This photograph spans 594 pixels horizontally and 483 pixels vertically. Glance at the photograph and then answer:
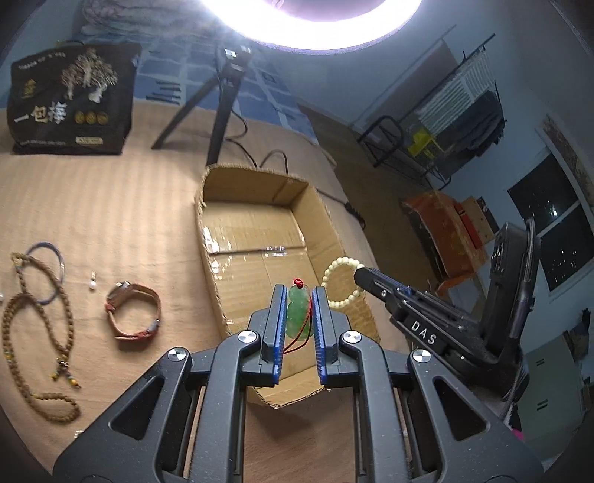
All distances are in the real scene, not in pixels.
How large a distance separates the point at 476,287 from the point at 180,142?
296.2cm

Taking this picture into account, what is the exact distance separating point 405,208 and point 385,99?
106.5 centimetres

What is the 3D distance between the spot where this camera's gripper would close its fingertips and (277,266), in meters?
0.174

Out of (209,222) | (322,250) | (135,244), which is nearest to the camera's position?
(135,244)

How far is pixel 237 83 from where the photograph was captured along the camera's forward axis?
235 millimetres

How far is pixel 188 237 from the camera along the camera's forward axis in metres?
0.256

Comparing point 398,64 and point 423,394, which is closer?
point 423,394

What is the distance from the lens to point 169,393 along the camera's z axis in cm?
4.8

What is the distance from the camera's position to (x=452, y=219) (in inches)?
52.30

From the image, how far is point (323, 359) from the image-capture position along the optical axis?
7.1 centimetres

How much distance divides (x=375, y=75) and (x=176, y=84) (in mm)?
1732

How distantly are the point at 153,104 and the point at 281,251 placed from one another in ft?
1.221

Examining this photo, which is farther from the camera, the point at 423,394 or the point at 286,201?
the point at 286,201

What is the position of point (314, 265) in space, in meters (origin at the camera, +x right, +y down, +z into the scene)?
(0.025, 0.045, 0.336)

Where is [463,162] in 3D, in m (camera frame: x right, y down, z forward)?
(1.773, -0.769, 1.882)

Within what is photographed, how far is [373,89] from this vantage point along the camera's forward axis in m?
1.640

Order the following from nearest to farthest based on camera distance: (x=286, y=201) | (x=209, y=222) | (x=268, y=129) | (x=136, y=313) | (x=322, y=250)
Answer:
(x=136, y=313) < (x=209, y=222) < (x=322, y=250) < (x=286, y=201) < (x=268, y=129)

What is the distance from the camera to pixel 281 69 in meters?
1.329

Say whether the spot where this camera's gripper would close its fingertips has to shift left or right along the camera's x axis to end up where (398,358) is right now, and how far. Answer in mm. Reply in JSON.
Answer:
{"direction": "right", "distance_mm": 37}

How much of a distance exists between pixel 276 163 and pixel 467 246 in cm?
149.0

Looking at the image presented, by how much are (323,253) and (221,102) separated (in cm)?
24.9

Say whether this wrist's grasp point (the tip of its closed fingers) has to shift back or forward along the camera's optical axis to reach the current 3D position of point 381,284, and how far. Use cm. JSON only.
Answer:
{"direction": "forward", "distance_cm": 5.3}

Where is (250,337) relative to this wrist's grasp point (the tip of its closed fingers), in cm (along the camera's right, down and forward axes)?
(-1.7, 0.3, -5.3)

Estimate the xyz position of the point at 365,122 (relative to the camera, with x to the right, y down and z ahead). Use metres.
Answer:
(0.668, -1.091, 1.986)

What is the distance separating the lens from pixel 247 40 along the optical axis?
0.195 meters

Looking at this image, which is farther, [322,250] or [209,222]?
[322,250]

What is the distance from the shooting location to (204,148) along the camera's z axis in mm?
348
